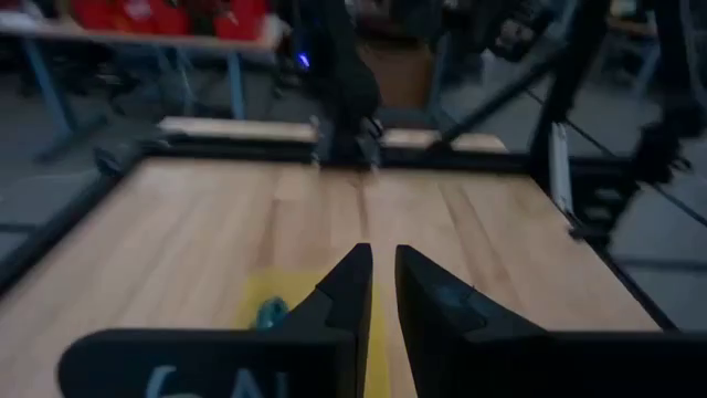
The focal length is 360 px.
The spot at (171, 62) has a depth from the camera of 297 cm.
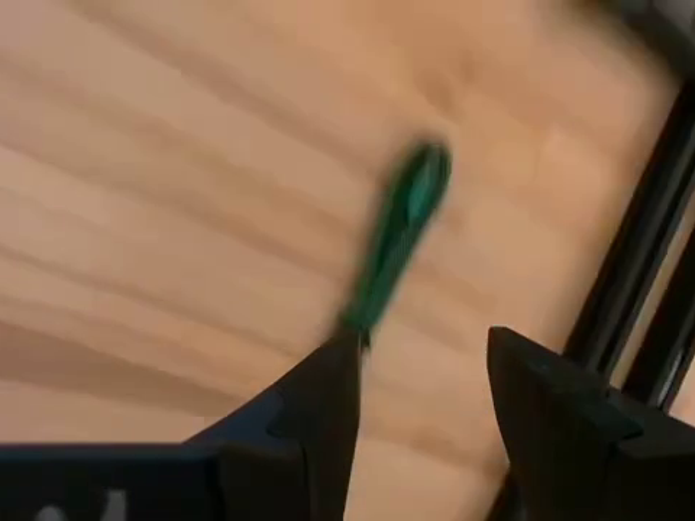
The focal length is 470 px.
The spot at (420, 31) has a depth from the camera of 22 cm.
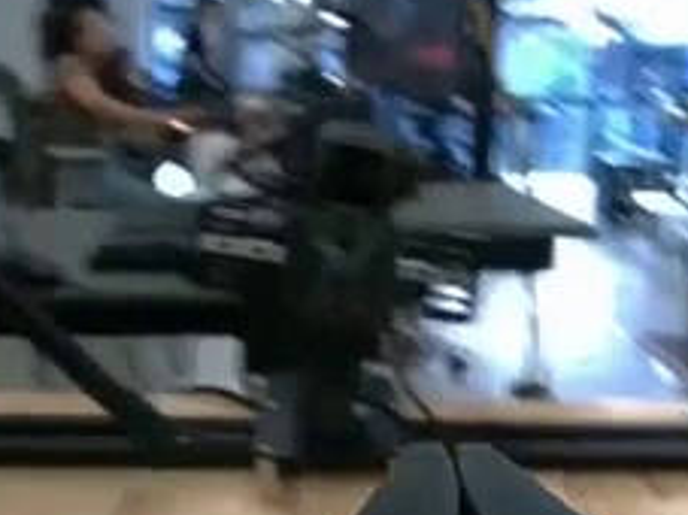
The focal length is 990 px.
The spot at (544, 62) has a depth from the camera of 570 cm.
